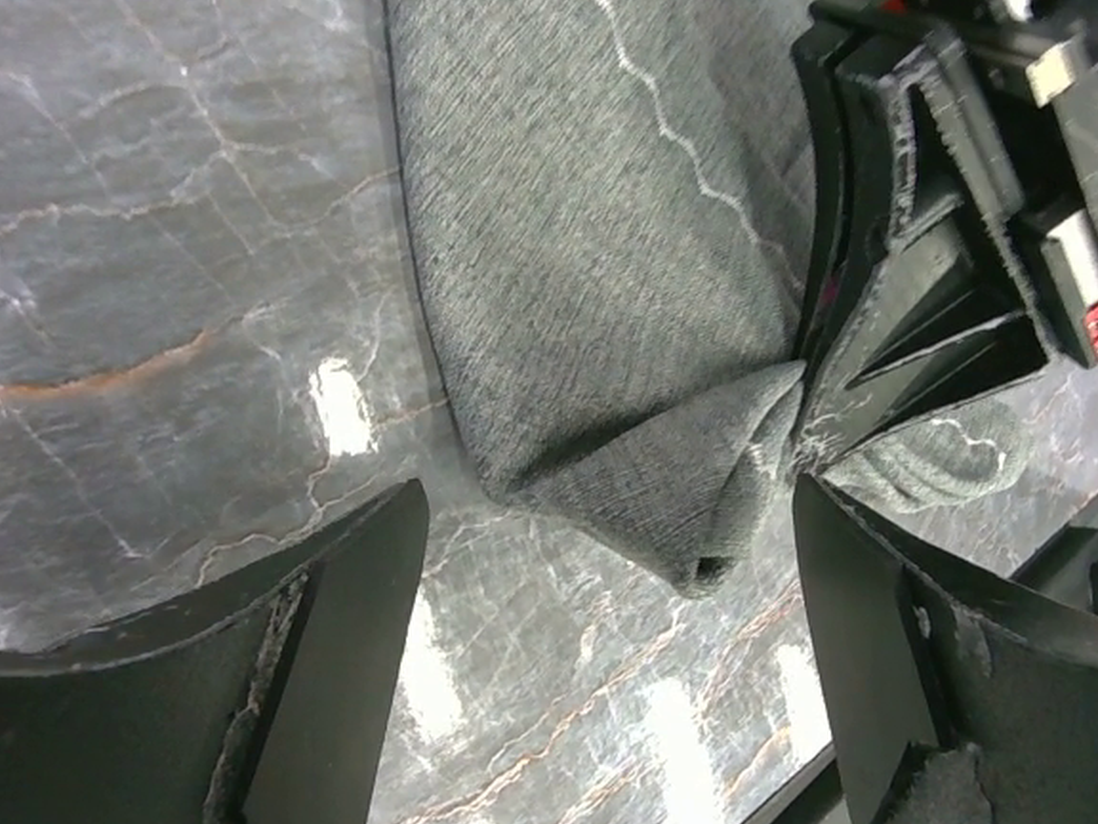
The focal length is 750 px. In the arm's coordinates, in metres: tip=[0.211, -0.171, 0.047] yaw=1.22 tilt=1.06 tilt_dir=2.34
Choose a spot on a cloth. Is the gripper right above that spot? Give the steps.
Cloth: pixel (609, 149)
Spot straight below the gripper: (531, 488)
Gap right in the image ≈ 0.024 m
Gap up in the image ≈ 0.085 m
Image right, in the arm's axes = (cos(yaw), sin(yaw)) = (cos(1.22), sin(1.22)) = (0.344, 0.939)
Image up, in the arm's axes = (-sin(yaw), cos(yaw)) = (-0.939, 0.344)
Move = gap right × image right + gap up × image up = 0.024 × (0.344, 0.939) + 0.085 × (-0.939, 0.344) = (-0.072, 0.052) m
Target = tip + move = (0.211, -0.171) + (-0.072, 0.052) = (0.139, -0.119) m
Distance to move = √((-0.072)² + 0.052²) = 0.089 m
Lined up (within 0.02 m)? 0.089 ≥ 0.02, so no
